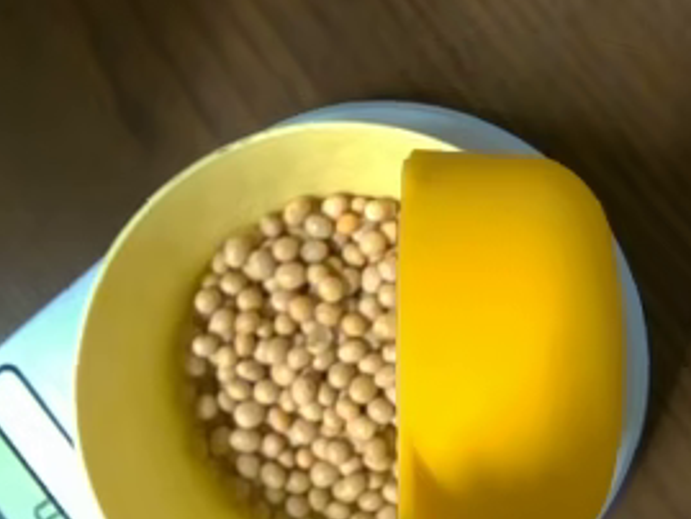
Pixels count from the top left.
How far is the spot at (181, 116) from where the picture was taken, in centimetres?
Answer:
27.2 centimetres.
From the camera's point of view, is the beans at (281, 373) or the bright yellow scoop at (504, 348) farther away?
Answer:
The beans.
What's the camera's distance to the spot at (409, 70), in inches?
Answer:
10.3 inches.
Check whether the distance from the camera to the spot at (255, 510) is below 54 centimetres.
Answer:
Yes.
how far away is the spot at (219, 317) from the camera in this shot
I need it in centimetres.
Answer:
21.2 centimetres.
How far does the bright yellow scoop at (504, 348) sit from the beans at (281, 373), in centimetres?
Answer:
11.5 centimetres.
